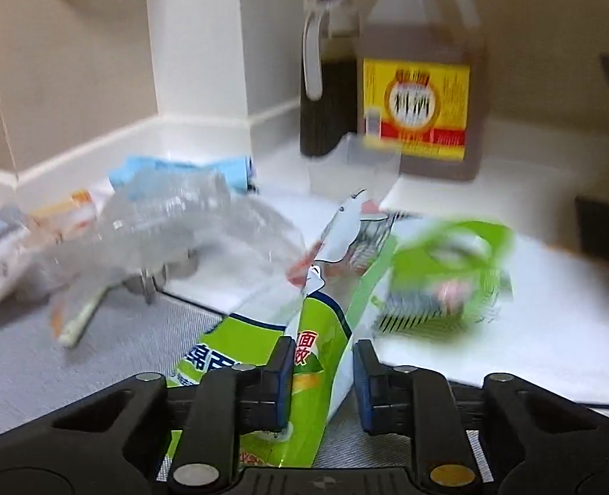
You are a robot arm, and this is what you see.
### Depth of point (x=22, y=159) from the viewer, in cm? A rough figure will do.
39 cm

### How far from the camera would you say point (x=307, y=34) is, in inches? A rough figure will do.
17 in

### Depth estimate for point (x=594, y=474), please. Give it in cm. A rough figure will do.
5 cm

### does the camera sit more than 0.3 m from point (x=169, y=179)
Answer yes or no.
no

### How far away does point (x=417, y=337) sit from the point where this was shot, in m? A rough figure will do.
0.21 m

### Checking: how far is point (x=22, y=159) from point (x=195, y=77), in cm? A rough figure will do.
23 cm

